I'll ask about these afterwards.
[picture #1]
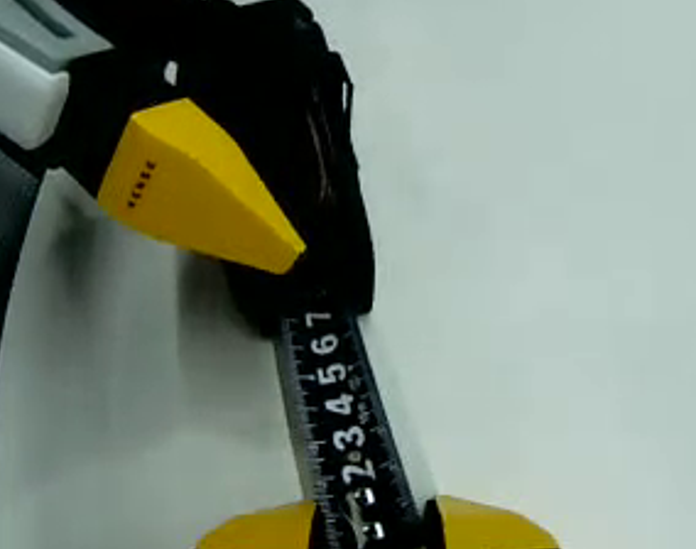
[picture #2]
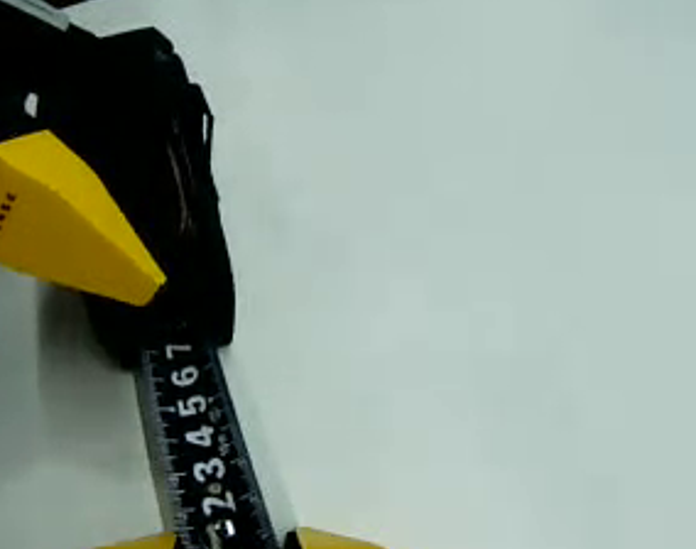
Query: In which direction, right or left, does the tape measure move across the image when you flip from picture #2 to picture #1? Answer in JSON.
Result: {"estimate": "right"}
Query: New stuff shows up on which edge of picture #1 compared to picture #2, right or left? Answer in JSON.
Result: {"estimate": "left"}
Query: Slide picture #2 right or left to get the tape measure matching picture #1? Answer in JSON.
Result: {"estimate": "right"}
